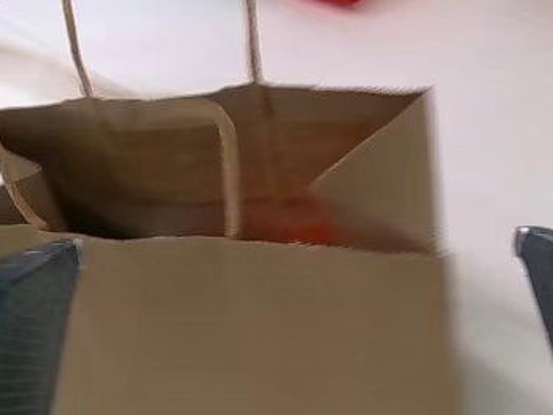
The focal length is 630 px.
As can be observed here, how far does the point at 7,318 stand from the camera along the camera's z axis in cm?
7.2

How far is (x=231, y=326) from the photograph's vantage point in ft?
0.749

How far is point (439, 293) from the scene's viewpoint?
0.653 feet

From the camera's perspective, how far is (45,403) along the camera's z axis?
0.274 feet

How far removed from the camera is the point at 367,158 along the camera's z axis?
0.703 feet

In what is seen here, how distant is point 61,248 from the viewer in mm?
94

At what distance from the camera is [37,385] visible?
0.080 metres

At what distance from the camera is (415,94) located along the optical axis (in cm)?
21.9
